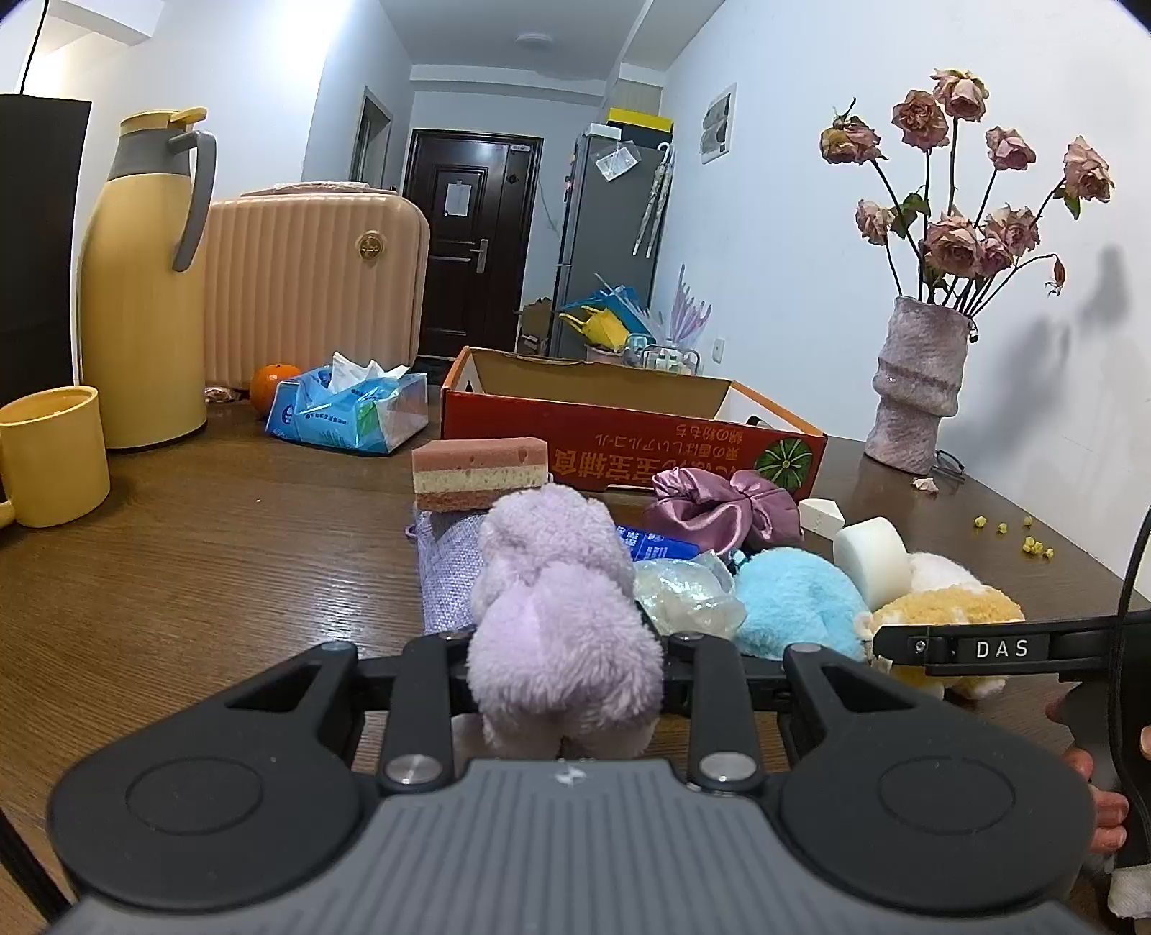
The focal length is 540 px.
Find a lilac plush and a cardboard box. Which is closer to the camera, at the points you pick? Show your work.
Lilac plush: pixel (565, 657), depth ≈ 8.5 cm
Cardboard box: pixel (613, 426), depth ≈ 40.9 cm
Depths: 8.5 < 40.9
Closer: lilac plush
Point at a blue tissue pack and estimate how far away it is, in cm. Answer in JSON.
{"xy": [369, 417], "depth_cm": 42.8}
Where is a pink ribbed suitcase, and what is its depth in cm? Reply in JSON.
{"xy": [314, 270], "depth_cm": 49.9}
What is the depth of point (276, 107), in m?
1.959
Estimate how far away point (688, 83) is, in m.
2.414
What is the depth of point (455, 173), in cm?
407.5
